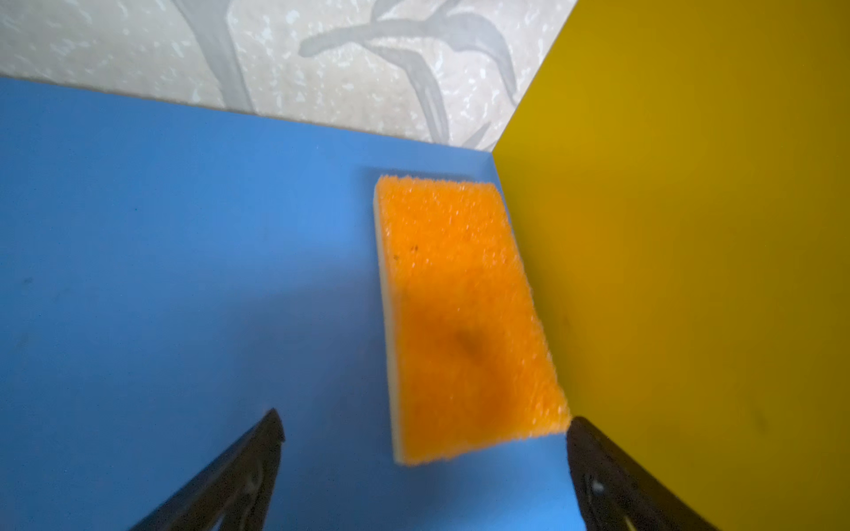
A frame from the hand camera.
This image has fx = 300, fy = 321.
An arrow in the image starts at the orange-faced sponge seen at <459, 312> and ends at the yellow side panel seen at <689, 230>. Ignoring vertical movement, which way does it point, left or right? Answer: Right.
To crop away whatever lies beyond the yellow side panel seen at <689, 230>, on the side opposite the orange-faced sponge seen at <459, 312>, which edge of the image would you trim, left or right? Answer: Right.
